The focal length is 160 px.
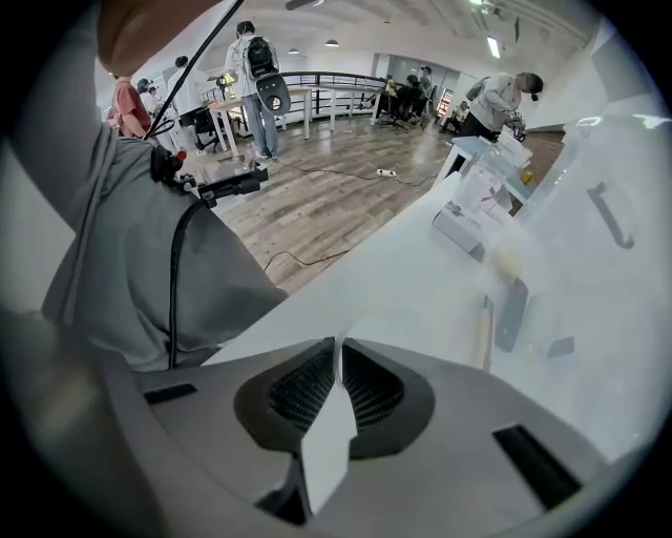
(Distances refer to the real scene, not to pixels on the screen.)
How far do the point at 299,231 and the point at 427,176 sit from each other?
1.804 meters

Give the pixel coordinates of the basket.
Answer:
[588,262]

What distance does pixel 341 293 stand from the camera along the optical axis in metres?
0.193

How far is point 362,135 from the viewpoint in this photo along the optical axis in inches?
87.91

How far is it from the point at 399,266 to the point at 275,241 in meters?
1.033

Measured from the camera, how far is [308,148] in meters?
1.824

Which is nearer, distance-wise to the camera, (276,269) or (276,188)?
(276,269)

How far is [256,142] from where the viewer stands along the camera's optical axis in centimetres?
141.1

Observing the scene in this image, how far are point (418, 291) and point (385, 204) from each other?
1340 mm

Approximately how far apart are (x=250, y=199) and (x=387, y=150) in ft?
6.554

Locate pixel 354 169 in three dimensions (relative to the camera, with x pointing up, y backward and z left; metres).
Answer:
(1.058, -1.613, -0.178)

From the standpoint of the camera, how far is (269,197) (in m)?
1.300

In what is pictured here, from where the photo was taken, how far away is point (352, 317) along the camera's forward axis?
7.05 inches

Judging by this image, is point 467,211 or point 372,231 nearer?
point 467,211

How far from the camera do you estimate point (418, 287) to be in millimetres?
201

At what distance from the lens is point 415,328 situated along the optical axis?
17.5 cm

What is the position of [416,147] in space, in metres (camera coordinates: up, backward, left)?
(2.042, -2.237, -1.360)

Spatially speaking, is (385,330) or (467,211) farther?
(467,211)
